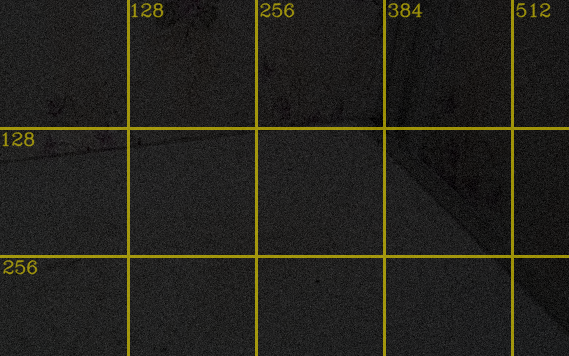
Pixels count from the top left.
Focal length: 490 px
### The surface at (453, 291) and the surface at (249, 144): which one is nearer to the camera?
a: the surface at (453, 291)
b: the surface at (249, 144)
a

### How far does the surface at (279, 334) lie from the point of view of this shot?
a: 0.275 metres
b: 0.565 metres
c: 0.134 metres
a

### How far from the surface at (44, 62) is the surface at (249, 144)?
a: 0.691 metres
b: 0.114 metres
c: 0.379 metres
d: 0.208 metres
d

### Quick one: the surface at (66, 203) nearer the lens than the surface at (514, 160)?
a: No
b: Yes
b

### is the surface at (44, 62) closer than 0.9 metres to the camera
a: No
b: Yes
b

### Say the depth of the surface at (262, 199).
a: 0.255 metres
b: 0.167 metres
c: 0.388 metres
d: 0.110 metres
c

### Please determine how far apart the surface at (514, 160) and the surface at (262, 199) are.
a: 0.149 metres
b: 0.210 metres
b

